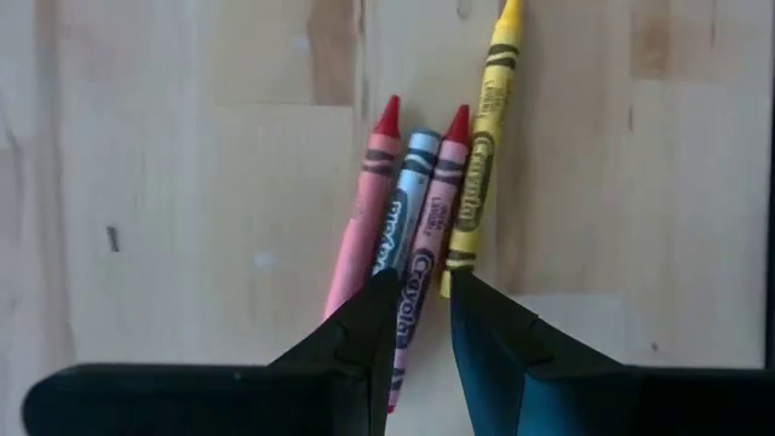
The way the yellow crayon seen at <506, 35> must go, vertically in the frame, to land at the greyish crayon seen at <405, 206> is down.
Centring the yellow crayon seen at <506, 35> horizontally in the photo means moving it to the left.
